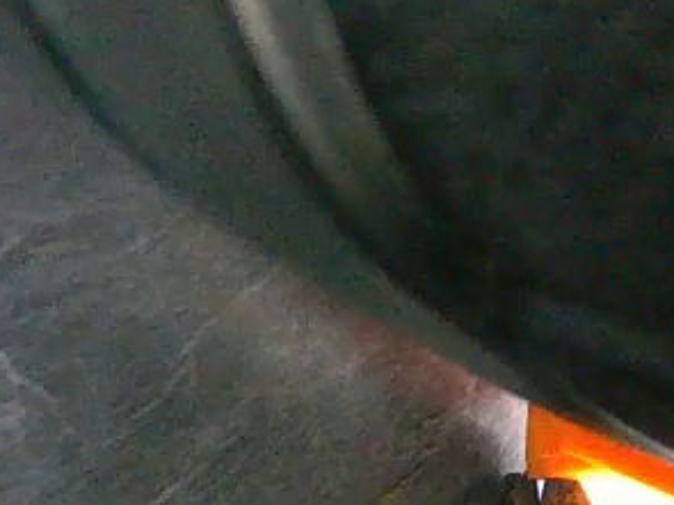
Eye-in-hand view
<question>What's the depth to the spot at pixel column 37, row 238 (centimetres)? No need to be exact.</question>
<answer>approximately 7 cm</answer>
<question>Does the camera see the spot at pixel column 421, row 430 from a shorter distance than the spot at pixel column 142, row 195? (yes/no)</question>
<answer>no</answer>
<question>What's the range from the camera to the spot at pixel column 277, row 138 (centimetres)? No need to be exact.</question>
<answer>approximately 6 cm</answer>
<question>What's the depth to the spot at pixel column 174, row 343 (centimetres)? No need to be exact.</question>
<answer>approximately 8 cm</answer>
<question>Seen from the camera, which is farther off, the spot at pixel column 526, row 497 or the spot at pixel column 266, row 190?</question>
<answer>the spot at pixel column 526, row 497</answer>
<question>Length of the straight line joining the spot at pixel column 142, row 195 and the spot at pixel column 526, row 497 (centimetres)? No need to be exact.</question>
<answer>approximately 7 cm</answer>
